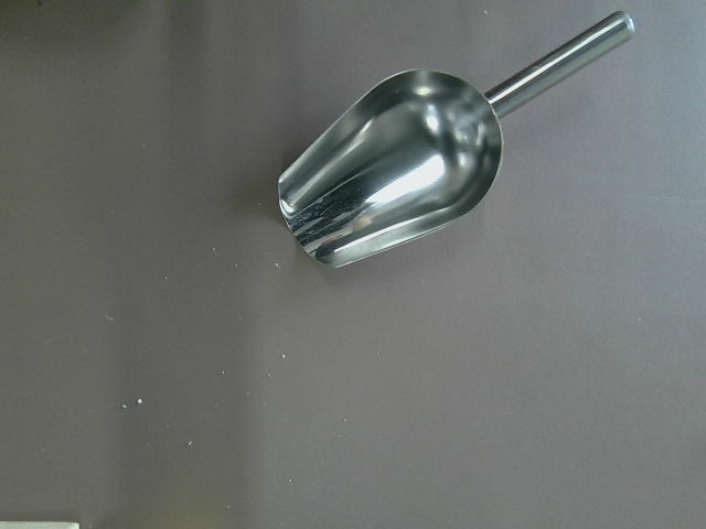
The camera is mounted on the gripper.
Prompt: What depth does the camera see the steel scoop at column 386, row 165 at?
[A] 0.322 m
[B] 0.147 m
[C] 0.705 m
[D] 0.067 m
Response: [A]

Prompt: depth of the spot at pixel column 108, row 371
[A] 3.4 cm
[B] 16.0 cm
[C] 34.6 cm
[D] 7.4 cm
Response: [C]

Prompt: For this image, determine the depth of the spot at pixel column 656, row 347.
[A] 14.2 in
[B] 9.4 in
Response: [A]

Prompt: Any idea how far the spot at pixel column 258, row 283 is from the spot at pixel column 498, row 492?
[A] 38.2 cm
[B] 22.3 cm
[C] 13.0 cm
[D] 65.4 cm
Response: [B]

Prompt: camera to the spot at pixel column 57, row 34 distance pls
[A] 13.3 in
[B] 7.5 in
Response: [A]

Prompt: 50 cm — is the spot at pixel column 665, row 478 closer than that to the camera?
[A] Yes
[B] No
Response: [A]

